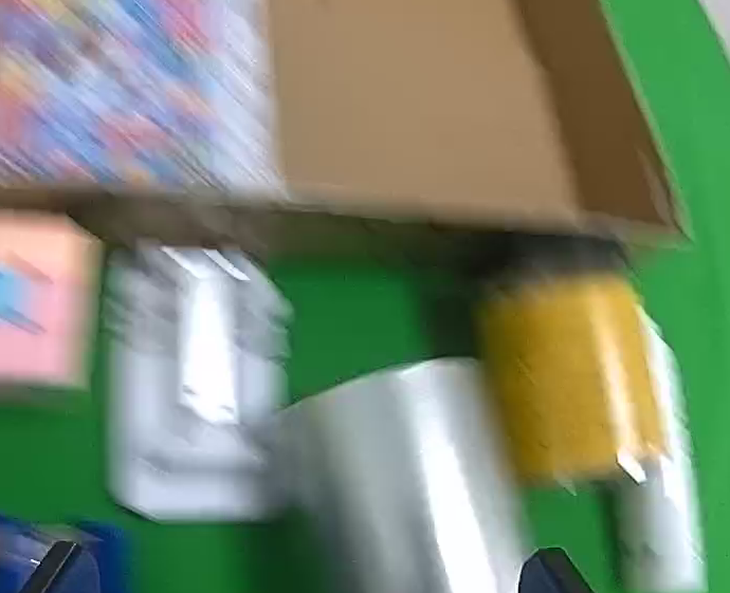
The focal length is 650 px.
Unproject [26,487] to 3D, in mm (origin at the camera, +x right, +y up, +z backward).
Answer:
(-129, -72, -217)

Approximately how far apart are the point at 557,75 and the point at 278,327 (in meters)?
0.275

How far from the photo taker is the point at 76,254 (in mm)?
207

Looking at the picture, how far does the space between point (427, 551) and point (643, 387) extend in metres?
0.129

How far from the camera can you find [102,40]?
0.251 m

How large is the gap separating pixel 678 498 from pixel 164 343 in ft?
0.891

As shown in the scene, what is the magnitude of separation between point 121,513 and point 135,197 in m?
0.121

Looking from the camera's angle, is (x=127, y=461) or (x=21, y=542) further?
(x=127, y=461)

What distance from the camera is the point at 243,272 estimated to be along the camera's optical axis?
10.51 inches

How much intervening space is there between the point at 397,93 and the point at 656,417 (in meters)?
0.217

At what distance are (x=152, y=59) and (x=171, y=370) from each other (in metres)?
0.135

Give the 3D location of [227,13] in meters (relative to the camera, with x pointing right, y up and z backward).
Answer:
(-0.062, 0.136, -0.284)

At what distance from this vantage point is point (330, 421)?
21.3cm

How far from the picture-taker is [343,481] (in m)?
0.209

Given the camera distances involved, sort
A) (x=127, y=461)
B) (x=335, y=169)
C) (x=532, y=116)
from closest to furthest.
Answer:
(x=127, y=461) → (x=335, y=169) → (x=532, y=116)

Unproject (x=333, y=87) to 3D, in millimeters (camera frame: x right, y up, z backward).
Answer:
(-15, 112, -336)

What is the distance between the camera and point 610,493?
13.29 inches

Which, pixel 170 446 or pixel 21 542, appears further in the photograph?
pixel 170 446

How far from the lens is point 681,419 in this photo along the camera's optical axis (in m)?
0.390

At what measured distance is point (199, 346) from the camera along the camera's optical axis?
248 mm

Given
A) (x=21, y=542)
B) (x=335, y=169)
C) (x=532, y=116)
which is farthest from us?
(x=532, y=116)

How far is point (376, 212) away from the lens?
246 mm

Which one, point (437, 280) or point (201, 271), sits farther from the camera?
point (437, 280)
